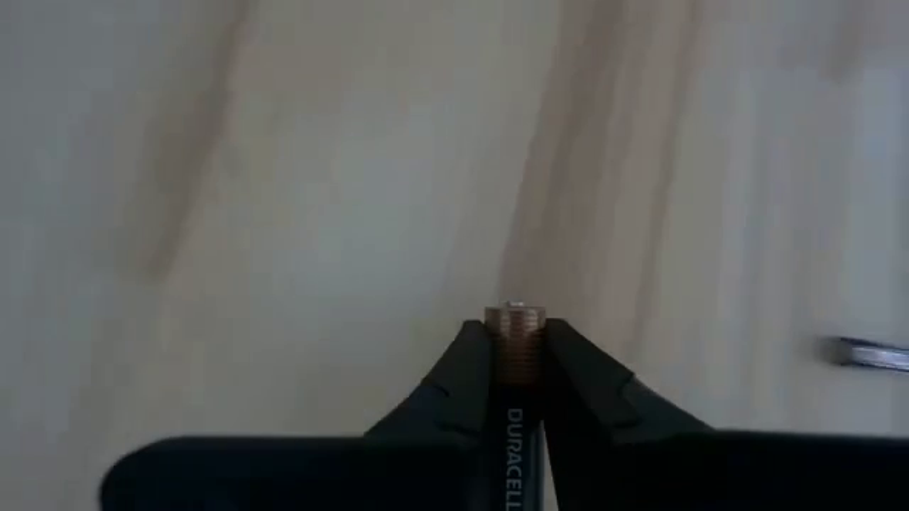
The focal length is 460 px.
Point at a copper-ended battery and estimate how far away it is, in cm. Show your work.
Pixel: (516, 321)
Opposite edges: (514, 303), (514, 385)
Apparent size = 385 - 303 = 82 px
Real size ≈ 1.6 cm
Distance from the camera = focal length · real size / apparent size = 460 · 1.6 / 82 = 9.0 cm
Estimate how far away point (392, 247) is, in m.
0.15
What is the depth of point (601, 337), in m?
0.15
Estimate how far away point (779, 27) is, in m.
0.17
